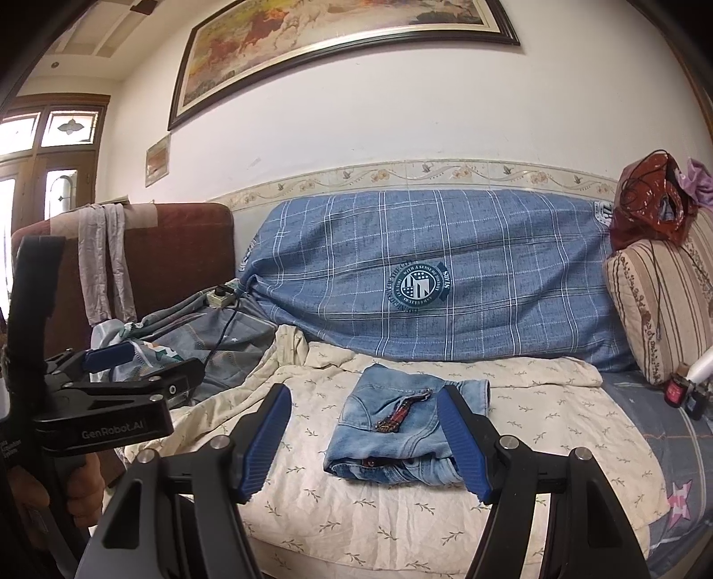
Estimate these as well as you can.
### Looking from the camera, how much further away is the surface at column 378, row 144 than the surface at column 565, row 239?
approximately 13.6 inches

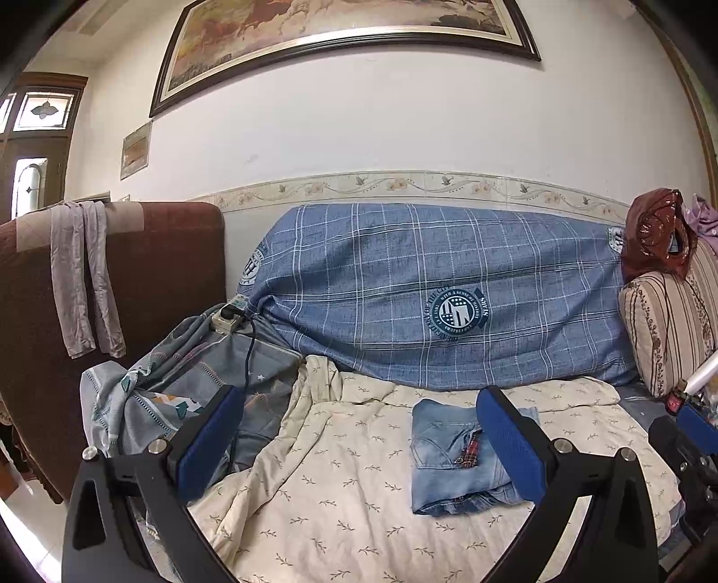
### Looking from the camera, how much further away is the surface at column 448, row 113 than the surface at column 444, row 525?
approximately 20.2 inches

